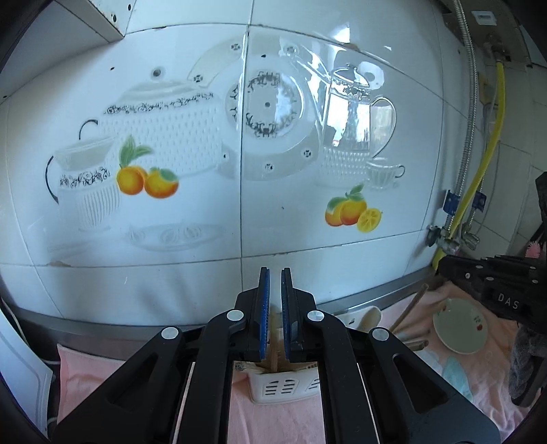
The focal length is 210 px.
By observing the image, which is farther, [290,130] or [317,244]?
[317,244]

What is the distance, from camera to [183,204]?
7.51 inches

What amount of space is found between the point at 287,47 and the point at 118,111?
0.562 ft

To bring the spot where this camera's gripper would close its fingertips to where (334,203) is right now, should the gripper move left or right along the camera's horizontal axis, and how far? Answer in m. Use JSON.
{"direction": "right", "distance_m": 0.070}

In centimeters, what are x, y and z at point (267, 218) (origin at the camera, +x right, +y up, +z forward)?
(-0.8, 0.3, 22.5)

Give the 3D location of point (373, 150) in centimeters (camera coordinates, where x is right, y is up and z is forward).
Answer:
(12.1, 8.7, 22.9)

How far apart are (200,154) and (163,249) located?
10.7cm

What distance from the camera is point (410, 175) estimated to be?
26.7 cm

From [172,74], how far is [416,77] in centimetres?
31.6

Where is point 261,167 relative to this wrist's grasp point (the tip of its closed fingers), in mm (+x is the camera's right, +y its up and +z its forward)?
(-13, 87, 69)

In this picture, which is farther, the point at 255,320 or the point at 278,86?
the point at 278,86

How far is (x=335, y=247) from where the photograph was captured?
0.273 m

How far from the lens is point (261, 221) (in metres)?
0.224

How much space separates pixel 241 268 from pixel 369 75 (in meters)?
0.280

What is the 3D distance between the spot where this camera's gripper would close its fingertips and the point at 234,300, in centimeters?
15.7

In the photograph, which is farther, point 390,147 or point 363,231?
point 363,231

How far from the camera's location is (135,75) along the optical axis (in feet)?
0.404

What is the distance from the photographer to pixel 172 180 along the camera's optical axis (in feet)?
0.583

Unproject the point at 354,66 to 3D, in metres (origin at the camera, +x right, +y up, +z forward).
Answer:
(0.088, 0.174, 0.178)

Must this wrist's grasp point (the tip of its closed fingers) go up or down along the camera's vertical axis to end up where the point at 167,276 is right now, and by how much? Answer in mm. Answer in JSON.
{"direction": "down", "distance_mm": 30}

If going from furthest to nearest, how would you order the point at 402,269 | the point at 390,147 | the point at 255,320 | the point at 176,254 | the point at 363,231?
the point at 402,269 → the point at 363,231 → the point at 390,147 → the point at 176,254 → the point at 255,320

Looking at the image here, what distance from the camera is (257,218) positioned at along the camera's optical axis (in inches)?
8.70

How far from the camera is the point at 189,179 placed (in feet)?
0.599

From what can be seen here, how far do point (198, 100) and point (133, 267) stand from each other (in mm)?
191

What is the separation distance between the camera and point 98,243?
0.566 feet

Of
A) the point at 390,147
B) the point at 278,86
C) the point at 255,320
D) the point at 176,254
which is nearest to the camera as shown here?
the point at 255,320

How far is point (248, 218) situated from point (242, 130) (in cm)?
8.9
